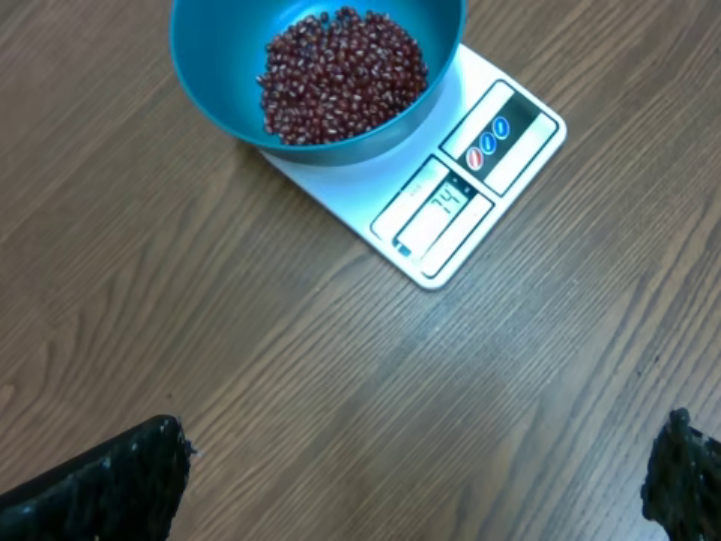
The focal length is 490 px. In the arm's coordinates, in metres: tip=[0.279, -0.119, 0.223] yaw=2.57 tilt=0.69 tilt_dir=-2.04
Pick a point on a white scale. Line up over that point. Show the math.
White scale: pixel (421, 209)
Going straight down, the gripper lands at: (454, 403)
Error right in the image ≈ -0.020 m
Error up in the image ≈ 0.126 m
Image right, in the arm's axes = (cos(yaw), sin(yaw)) = (cos(2.57), sin(2.57)) = (-0.841, 0.541)
Image up, in the arm's axes = (-sin(yaw), cos(yaw)) = (-0.541, -0.841)
Move = error right × image right + error up × image up = -0.020 × (-0.841, 0.541) + 0.126 × (-0.541, -0.841) = (-0.051, -0.117) m
New position = tip + move = (0.279, -0.119) + (-0.051, -0.117) = (0.228, -0.236) m
Distance to move = √((-0.051)² + (-0.117)²) = 0.128 m
Lined up before moving (within 0.02 m)? 0.128 ≥ 0.02, so no
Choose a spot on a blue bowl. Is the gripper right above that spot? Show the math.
Blue bowl: pixel (221, 29)
Going straight down, the gripper lands at: (454, 403)
Error right in the image ≈ -0.142 m
Error up in the image ≈ 0.228 m
Image right, in the arm's axes = (cos(yaw), sin(yaw)) = (cos(2.57), sin(2.57)) = (-0.841, 0.541)
Image up, in the arm's axes = (-sin(yaw), cos(yaw)) = (-0.541, -0.841)
Move = error right × image right + error up × image up = -0.142 × (-0.841, 0.541) + 0.228 × (-0.541, -0.841) = (-0.004, -0.269) m
New position = tip + move = (0.279, -0.119) + (-0.004, -0.269) = (0.275, -0.388) m
Distance to move = √((-0.004)² + (-0.269)²) = 0.269 m
Lined up (within 0.02 m)? 0.269 ≥ 0.02, so no
